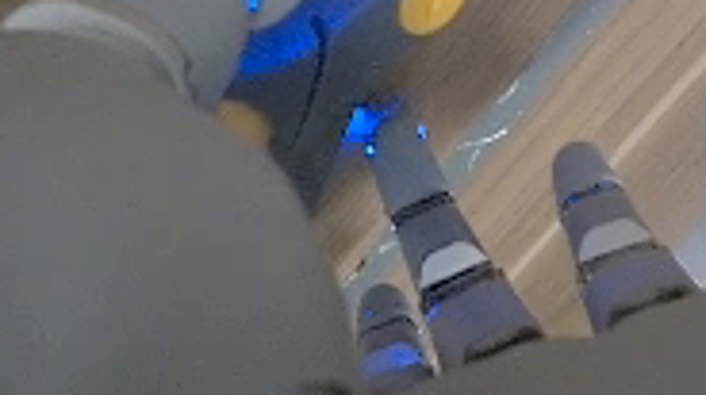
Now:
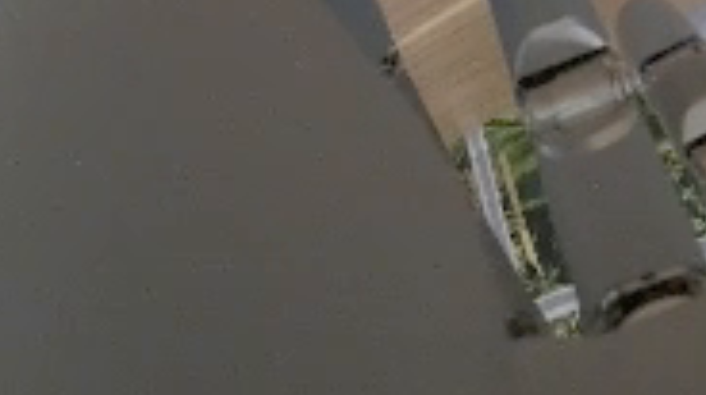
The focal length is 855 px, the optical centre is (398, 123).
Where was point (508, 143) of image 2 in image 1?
out of view
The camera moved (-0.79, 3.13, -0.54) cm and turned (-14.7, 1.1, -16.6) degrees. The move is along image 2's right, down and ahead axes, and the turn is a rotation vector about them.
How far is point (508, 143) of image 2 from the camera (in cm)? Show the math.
Match in image 1: out of view, so can't triangulate
Depth ≈ 51.6 cm
